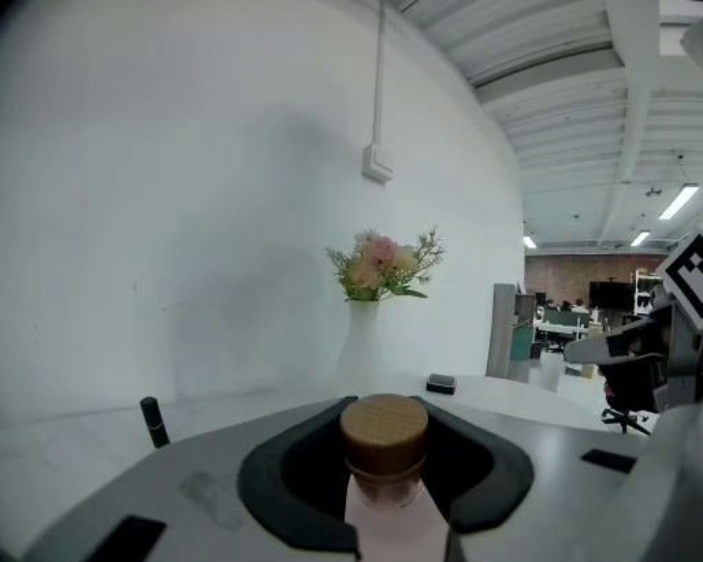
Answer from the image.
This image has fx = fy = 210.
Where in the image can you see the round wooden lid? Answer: (385,435)
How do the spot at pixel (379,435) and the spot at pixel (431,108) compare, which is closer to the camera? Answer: Comparing how far the spot at pixel (379,435) and the spot at pixel (431,108) are from the camera, the nearer is the spot at pixel (379,435).
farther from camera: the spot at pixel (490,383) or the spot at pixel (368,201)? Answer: Checking the spot at pixel (490,383) against the spot at pixel (368,201), the farther from the camera turns out to be the spot at pixel (368,201).
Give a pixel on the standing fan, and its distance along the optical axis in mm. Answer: I can't see the standing fan here.
